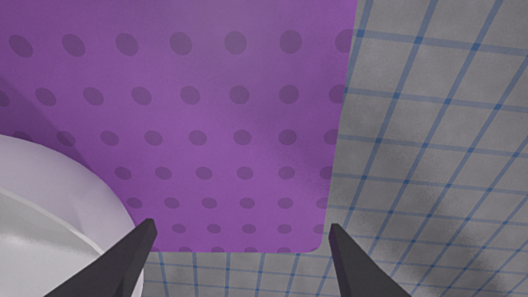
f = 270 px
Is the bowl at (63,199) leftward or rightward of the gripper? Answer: left
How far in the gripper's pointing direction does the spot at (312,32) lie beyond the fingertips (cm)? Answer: 5.4 cm
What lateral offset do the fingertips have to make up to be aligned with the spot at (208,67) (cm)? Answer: 2.0 cm to the left
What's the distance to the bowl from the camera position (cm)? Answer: 12.0 cm
